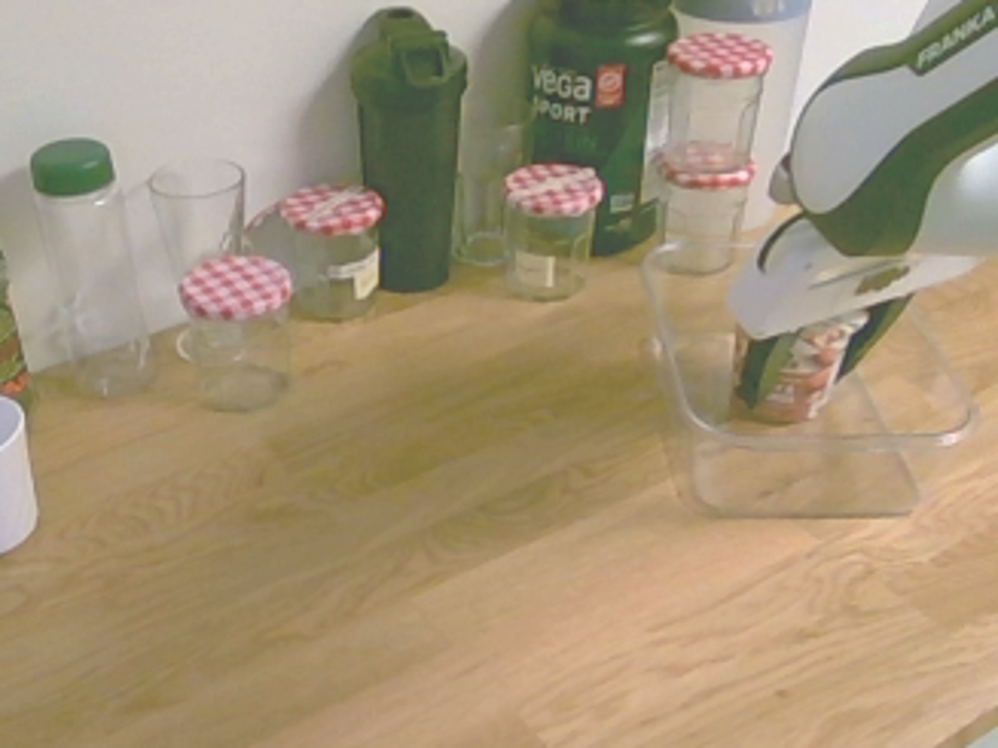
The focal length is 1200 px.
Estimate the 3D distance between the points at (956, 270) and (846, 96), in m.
0.285
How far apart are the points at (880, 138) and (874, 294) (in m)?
0.248
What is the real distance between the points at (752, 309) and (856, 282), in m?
0.074
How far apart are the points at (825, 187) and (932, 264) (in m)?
0.245
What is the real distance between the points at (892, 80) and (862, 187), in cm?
4.8
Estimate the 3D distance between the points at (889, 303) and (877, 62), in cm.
29.0
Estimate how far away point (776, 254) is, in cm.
71.4
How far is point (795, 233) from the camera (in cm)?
70.6
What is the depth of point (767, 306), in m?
0.730
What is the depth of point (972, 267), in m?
0.801
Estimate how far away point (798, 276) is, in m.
0.715
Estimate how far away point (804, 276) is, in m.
0.719
